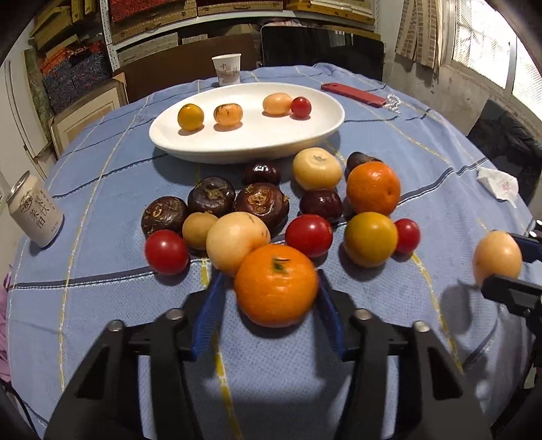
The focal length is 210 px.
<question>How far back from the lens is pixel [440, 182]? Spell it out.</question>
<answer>Nineteen centimetres.</answer>
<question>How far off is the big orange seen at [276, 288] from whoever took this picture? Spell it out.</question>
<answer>Nine centimetres.</answer>
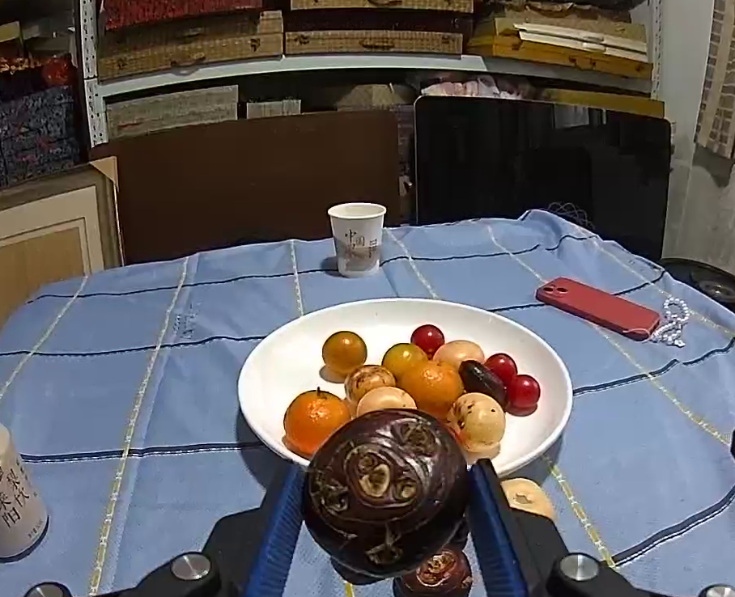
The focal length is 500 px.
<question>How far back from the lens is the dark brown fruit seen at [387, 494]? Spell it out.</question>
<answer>Ten centimetres.</answer>
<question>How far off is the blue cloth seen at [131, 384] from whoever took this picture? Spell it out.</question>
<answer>Forty-two centimetres.</answer>
